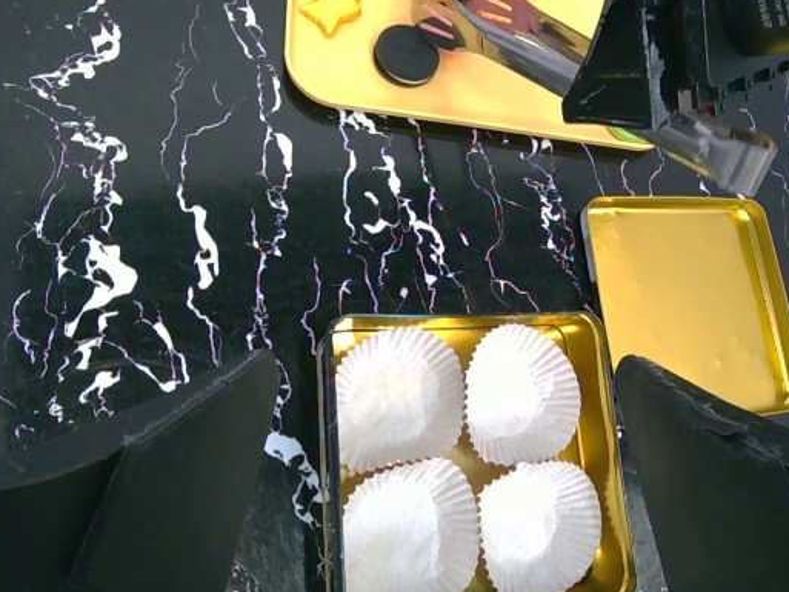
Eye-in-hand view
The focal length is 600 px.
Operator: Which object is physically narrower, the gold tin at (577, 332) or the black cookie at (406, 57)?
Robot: the black cookie
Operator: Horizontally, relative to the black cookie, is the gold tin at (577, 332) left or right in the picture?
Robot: right
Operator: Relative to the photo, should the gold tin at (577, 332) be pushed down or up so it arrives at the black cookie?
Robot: up
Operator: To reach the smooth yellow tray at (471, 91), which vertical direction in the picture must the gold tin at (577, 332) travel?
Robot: up
